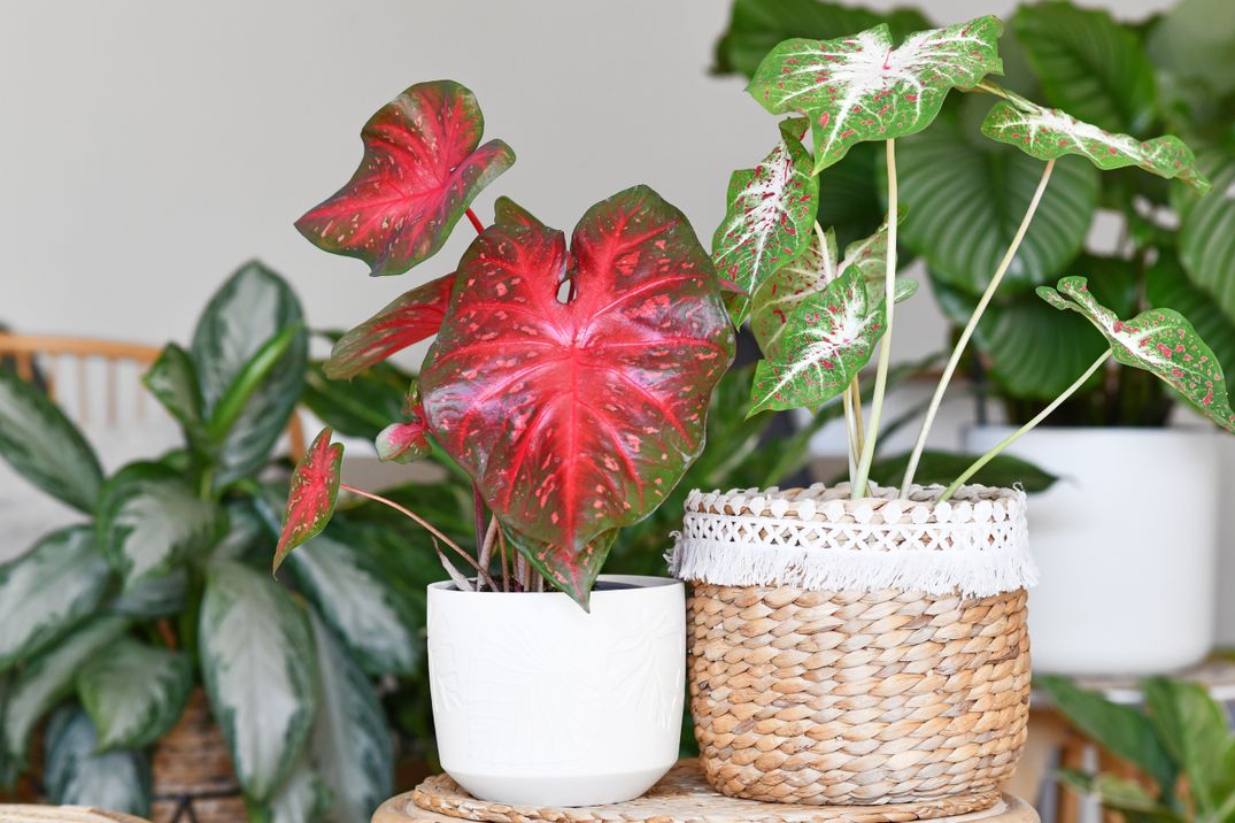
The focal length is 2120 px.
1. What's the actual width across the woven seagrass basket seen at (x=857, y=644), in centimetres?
~17.9 centimetres.
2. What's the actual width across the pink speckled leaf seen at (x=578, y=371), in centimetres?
~13.7 centimetres.
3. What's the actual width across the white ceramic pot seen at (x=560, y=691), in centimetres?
~13.0 centimetres.
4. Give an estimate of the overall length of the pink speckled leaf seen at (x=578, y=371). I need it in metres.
~0.195 metres.
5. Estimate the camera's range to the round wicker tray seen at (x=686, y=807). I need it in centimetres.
~111.8 centimetres.
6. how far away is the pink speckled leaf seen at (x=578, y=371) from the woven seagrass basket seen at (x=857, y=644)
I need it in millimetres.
~204 millimetres.
